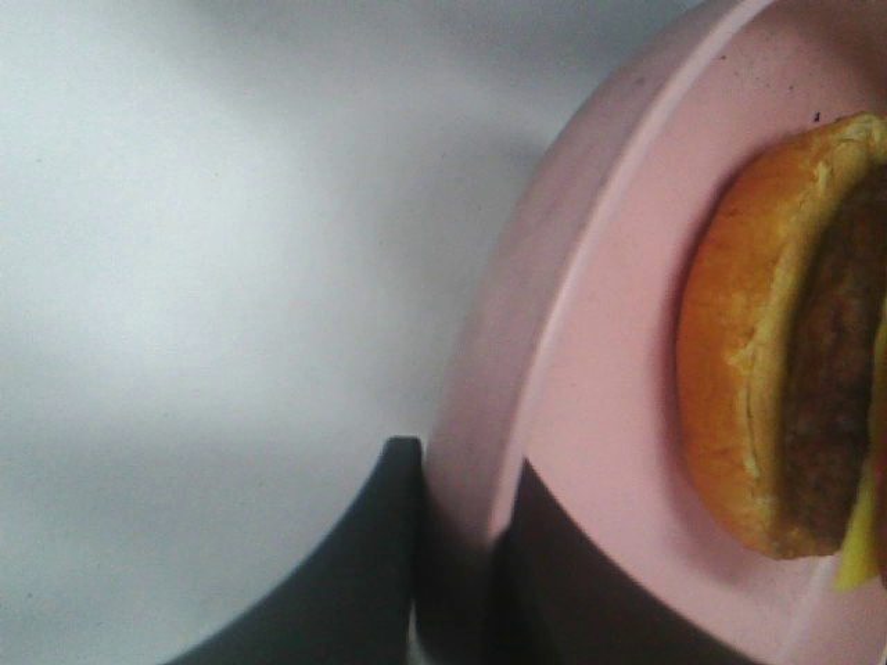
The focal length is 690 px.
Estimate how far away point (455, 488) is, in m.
0.089
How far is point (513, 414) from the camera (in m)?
0.082
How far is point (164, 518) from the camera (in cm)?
22.1
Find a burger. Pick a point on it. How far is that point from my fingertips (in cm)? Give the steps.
Where the fingertips would meet: at (445, 485), depth: about 12.0 cm
Burger: at (776, 360), depth: about 13.3 cm
Ahead = object depth - fingertip depth = 13.3 - 12.0 = 1.3 cm
Right of the fingertips: about 6.3 cm
Down from the fingertips: about -2.1 cm
Total distance = sqrt(ahead^2 + right^2 + down^2) = sqrt(1.3^2 + 6.3^2 + (-2.1)^2) = 6.8 cm
